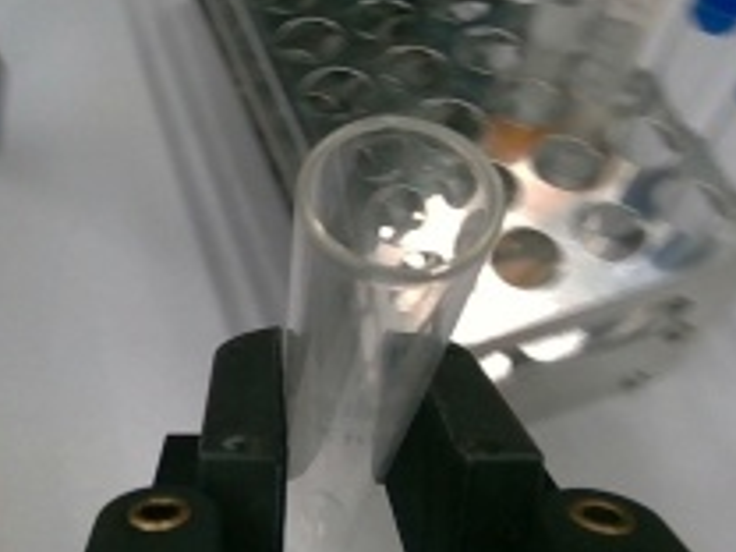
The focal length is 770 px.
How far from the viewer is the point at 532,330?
0.190 meters

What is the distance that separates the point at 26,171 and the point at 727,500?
27.3 centimetres

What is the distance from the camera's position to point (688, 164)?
0.215 meters

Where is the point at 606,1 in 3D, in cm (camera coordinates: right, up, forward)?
(5.8, 6.7, 20.5)

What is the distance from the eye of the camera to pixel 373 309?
6.5 centimetres

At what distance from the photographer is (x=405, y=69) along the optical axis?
23.0cm

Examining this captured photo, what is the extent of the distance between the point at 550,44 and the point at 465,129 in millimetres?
41

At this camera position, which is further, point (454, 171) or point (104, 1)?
point (104, 1)

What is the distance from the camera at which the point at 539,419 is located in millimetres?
252

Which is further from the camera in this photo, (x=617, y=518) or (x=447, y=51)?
(x=447, y=51)

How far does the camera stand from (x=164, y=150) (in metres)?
0.307

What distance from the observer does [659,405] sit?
25.9 centimetres

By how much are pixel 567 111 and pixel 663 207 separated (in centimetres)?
3.7

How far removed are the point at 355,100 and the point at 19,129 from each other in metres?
0.166

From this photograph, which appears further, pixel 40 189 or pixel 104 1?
pixel 104 1

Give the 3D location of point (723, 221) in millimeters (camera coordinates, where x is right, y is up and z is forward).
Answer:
(87, 13, 207)

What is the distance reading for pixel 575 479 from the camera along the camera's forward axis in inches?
9.57
